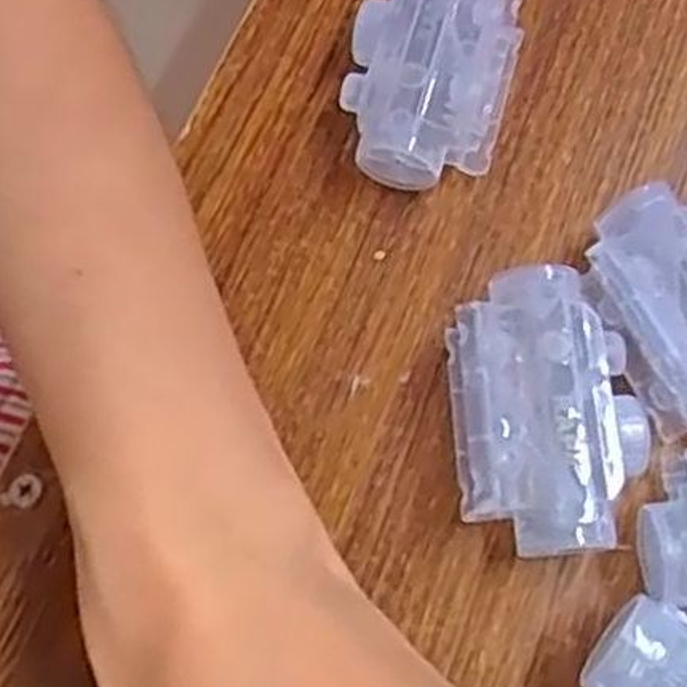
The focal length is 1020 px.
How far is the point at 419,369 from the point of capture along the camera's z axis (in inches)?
11.03

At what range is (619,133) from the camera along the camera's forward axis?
295mm

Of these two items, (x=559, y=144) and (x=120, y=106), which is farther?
(x=559, y=144)

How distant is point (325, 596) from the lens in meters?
0.208

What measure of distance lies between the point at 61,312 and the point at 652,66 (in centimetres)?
18.8

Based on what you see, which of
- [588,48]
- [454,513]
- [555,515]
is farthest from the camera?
[588,48]

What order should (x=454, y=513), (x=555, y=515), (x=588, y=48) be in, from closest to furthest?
(x=555, y=515) → (x=454, y=513) → (x=588, y=48)

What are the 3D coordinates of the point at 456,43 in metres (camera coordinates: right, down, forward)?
(0.031, -0.084, 0.277)

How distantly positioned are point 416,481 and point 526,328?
52mm

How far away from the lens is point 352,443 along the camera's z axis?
276 millimetres

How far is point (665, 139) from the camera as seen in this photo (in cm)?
29.3

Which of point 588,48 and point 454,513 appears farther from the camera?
point 588,48

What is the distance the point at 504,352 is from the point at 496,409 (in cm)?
1.4

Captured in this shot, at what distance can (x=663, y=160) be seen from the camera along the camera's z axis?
292 millimetres

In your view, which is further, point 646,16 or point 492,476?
point 646,16

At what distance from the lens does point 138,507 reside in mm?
207

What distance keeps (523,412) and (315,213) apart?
0.290 ft

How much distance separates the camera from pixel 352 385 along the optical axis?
279mm

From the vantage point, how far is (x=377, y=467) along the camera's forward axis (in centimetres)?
27.4

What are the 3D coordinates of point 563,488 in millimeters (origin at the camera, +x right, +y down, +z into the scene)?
(52, 34, 243)

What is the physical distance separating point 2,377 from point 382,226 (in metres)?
0.166

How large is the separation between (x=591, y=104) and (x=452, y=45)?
0.165 feet

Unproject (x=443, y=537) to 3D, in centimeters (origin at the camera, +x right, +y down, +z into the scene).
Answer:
(2.6, 4.9, 26.8)
